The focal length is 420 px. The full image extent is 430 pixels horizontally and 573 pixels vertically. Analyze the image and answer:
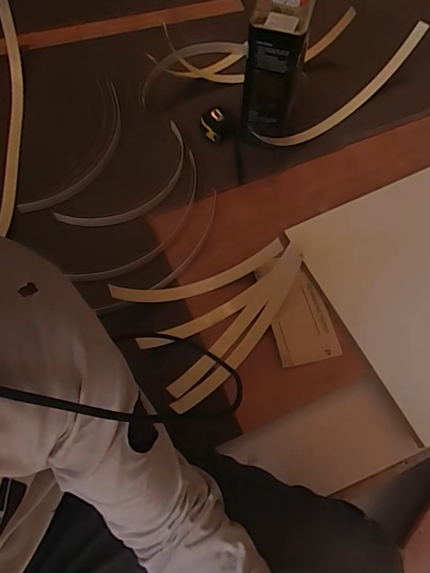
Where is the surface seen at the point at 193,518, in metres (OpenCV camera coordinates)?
(-0.019, 0.206, 0.373)

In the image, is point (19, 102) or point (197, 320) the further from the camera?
point (19, 102)

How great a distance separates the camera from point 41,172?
0.902 metres

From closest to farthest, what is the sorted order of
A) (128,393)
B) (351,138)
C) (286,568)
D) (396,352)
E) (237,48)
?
(128,393) < (286,568) < (396,352) < (351,138) < (237,48)

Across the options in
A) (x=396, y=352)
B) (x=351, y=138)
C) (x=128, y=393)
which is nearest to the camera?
(x=128, y=393)

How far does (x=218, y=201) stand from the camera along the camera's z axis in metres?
0.795

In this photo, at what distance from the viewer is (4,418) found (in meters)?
0.243

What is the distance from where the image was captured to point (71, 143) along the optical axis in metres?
0.900

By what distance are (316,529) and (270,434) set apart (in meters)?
0.210

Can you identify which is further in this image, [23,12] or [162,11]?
[23,12]

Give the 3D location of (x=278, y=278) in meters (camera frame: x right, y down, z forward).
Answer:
(0.103, -0.013, 0.682)

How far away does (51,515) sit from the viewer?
1.416 ft

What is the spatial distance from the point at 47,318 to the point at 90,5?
57.50 inches

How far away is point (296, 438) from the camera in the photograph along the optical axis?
0.636 metres

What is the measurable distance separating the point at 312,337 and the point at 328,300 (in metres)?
0.067

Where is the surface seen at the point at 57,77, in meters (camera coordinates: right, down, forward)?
(-0.342, -0.454, 0.913)

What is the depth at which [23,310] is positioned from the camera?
22.9cm

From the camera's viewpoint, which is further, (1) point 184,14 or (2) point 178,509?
(1) point 184,14

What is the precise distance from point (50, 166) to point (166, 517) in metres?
0.770

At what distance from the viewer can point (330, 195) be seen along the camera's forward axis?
0.787m

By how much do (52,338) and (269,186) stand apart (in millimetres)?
634

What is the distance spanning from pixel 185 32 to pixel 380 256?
2.247 ft

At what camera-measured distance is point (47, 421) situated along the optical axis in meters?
0.250
